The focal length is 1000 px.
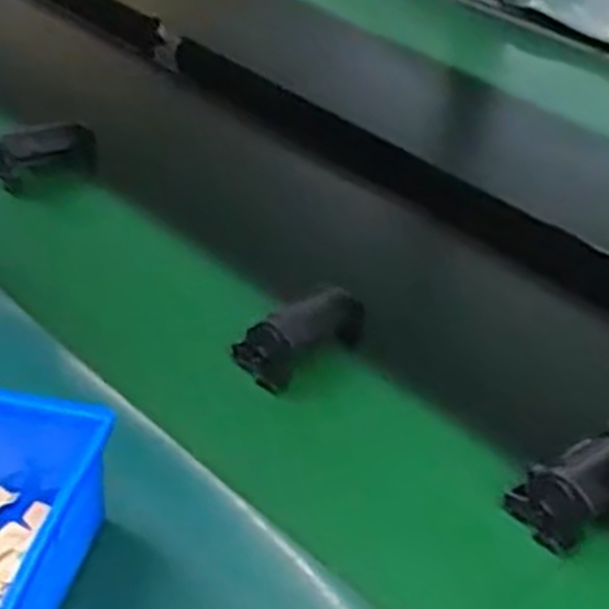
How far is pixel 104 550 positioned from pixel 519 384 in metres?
0.304

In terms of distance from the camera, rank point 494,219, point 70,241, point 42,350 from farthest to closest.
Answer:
1. point 494,219
2. point 70,241
3. point 42,350

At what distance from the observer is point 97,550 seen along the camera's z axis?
1.625 feet

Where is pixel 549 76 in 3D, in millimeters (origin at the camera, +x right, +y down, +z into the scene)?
(238, -221, 981)

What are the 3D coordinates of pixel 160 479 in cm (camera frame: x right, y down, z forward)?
(-7.3, 8.9, 50.7)

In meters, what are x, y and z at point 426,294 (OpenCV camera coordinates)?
(0.087, -0.007, 0.716)

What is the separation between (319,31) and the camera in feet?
3.503

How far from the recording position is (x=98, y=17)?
3.320 feet

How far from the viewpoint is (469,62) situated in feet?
3.314

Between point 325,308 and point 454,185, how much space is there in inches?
9.96

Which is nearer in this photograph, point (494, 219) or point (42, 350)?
point (42, 350)

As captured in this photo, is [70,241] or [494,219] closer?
[70,241]

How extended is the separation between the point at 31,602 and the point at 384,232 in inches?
17.00

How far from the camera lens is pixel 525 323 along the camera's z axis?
0.687m

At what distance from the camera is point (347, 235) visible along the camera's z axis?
0.762 m

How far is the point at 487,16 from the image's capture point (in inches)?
41.12

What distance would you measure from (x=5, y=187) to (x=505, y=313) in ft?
1.236

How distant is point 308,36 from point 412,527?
0.652m

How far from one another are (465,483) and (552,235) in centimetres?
25.5

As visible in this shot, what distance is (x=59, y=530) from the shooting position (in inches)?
16.96

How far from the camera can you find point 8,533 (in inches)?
18.90

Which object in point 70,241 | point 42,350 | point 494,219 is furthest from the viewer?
point 494,219
